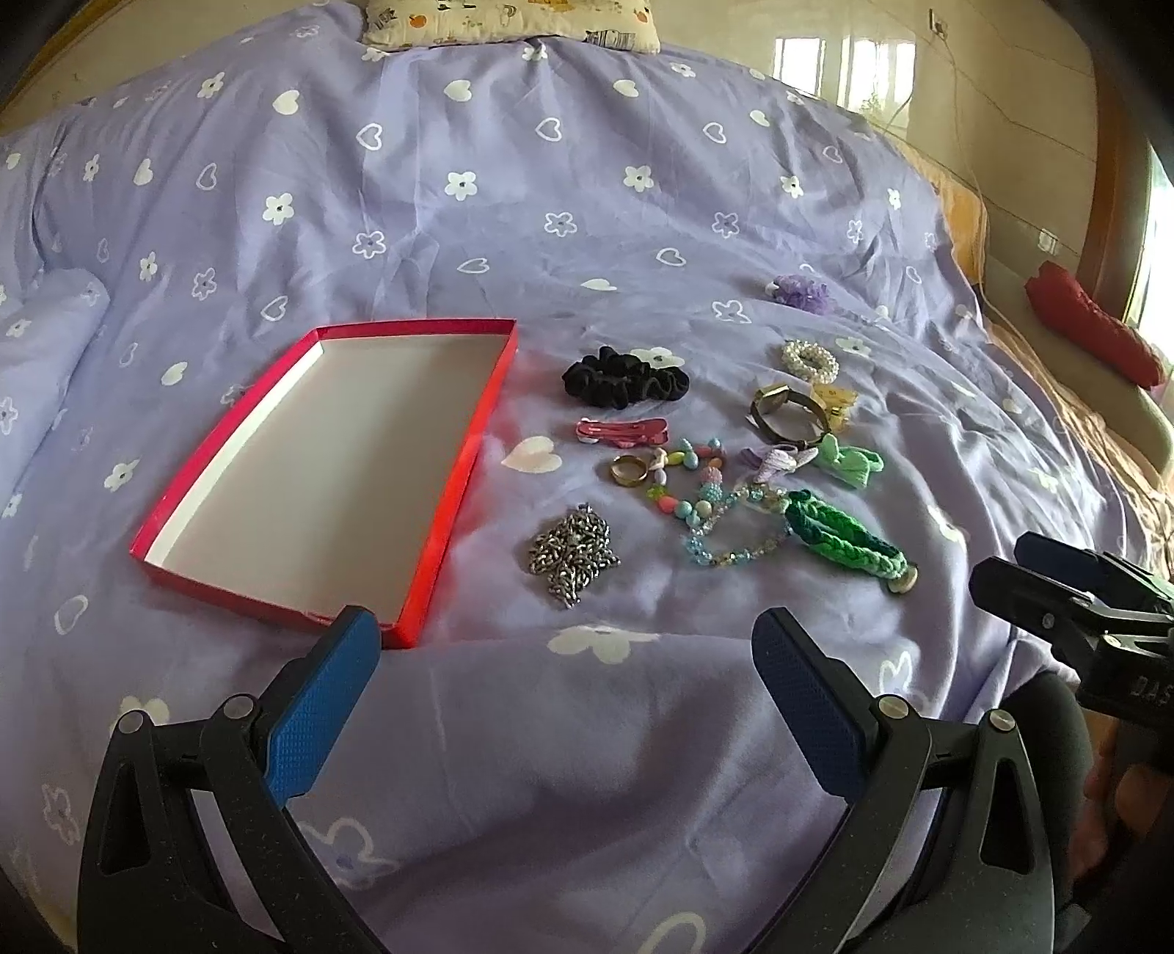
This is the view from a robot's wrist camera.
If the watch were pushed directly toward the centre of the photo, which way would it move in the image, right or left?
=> Left
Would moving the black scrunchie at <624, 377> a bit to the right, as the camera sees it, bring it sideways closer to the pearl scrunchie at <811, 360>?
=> Yes
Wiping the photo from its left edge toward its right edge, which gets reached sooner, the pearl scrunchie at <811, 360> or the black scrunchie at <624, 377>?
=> The black scrunchie
